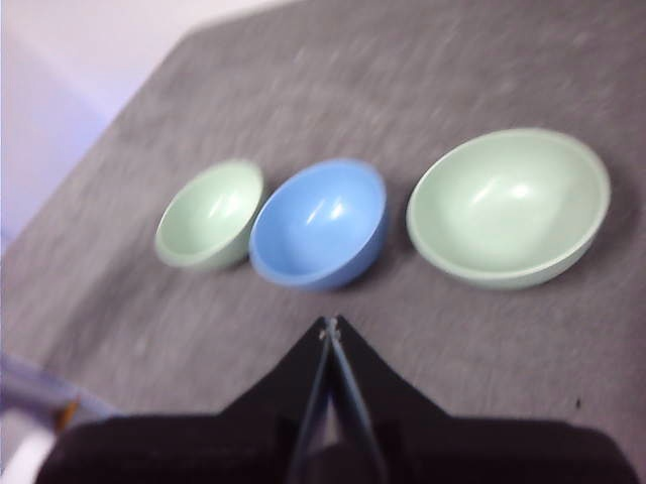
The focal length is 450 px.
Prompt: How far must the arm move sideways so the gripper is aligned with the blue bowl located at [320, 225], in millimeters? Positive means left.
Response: 10

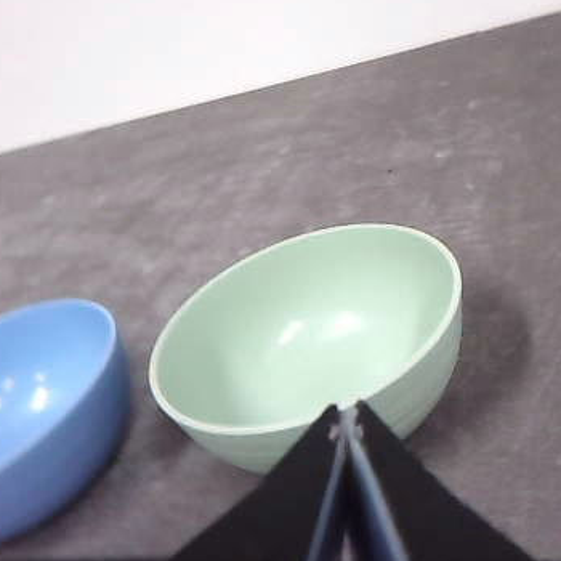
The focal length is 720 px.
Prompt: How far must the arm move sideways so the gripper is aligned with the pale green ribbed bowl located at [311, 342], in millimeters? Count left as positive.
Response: 17

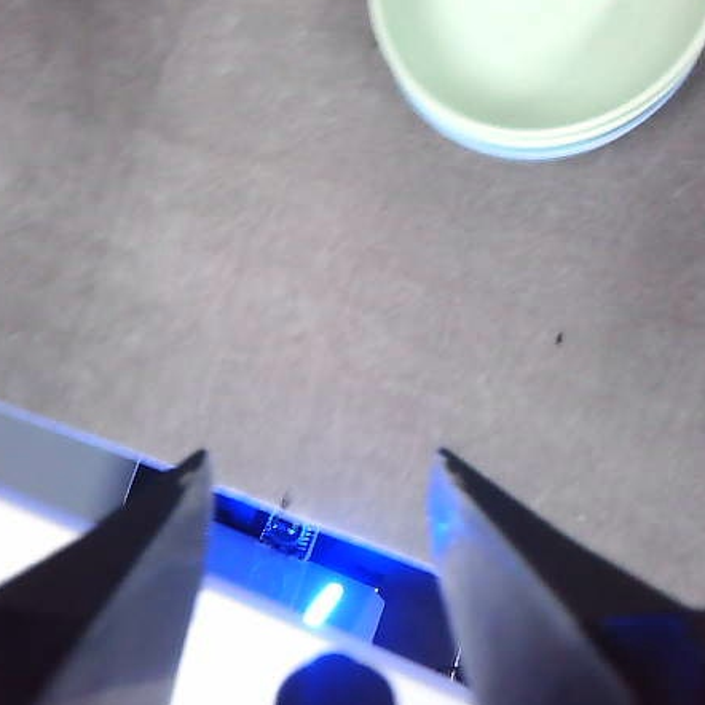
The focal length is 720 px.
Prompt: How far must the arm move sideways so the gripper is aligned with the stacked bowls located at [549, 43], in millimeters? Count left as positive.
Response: -112

